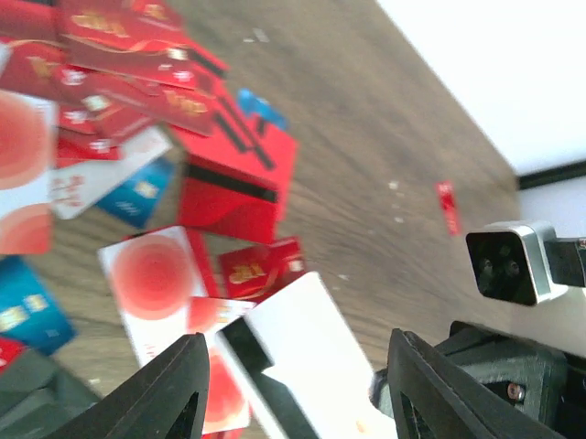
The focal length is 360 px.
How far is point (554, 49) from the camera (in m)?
0.568
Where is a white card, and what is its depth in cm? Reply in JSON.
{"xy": [80, 185], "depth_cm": 20.7}
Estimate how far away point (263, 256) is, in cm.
29.0
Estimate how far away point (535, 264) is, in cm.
18.0
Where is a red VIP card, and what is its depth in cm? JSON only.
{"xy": [257, 272], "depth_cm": 28.3}
